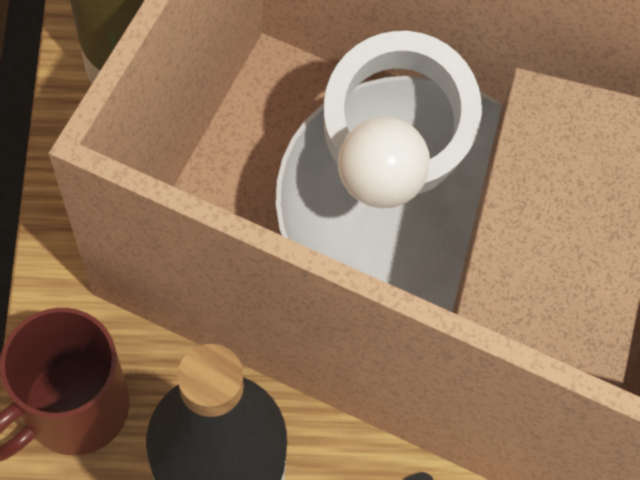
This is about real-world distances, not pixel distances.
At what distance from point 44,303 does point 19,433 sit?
10.5 centimetres

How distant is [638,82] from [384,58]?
0.167 meters

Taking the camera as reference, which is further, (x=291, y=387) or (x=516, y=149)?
(x=291, y=387)

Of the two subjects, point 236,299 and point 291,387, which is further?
point 291,387

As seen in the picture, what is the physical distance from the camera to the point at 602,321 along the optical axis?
0.776 m

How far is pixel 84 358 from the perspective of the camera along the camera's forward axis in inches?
36.19

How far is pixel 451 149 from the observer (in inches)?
33.59

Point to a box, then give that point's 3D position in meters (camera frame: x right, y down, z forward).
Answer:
(559, 225), at (0.143, -0.009, 0.793)

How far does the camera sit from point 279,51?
1025 mm

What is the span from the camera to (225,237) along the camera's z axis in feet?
2.400

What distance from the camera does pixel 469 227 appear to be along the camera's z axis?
94.5cm

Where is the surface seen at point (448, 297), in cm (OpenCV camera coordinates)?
(8.9, 4.0, 91.9)

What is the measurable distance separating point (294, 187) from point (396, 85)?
0.102 m

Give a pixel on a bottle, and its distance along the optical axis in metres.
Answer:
[216, 424], 0.633 metres

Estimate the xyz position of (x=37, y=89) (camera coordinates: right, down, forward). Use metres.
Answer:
(-0.214, -0.114, 1.006)

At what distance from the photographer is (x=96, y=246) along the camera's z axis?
845 mm

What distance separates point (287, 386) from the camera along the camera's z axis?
3.025ft

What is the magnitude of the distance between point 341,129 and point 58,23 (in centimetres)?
29.5

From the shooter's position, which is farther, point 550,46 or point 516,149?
point 550,46
